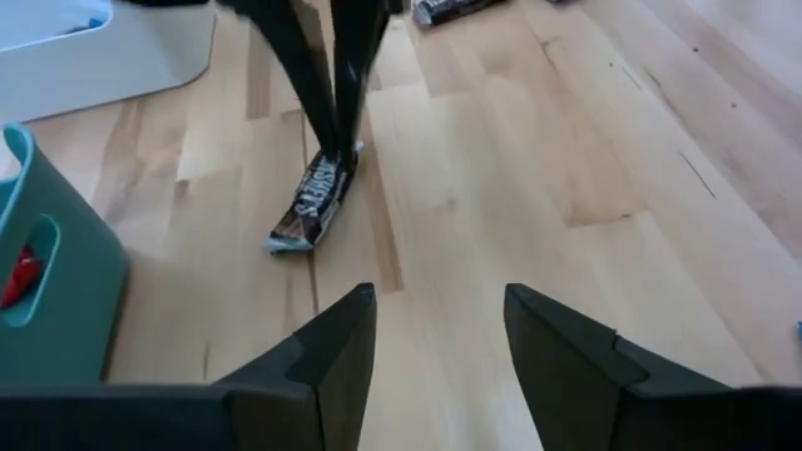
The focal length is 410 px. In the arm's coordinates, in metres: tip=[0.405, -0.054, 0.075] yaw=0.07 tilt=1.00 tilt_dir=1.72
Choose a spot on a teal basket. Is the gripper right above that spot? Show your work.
Teal basket: pixel (57, 325)
Where the gripper would land: (451, 384)
Offset right in the image ≈ -0.158 m
Offset up in the image ≈ 0.017 m
Image right, in the arm's axes = (cos(yaw), sin(yaw)) = (cos(0.07), sin(0.07)) = (0.998, 0.070)
Image up, in the arm's axes = (-sin(yaw), cos(yaw)) = (-0.070, 0.998)
Move = offset right × image right + offset up × image up = -0.158 × (0.998, 0.070) + 0.017 × (-0.070, 0.998) = (-0.159, 0.006) m
Goal = tip + move = (0.405, -0.054) + (-0.159, 0.006) = (0.246, -0.048) m
Length of the move = √((-0.159)² + 0.006²) = 0.159 m
Lined up (within 0.02 m)? 0.159 ≥ 0.02, so no
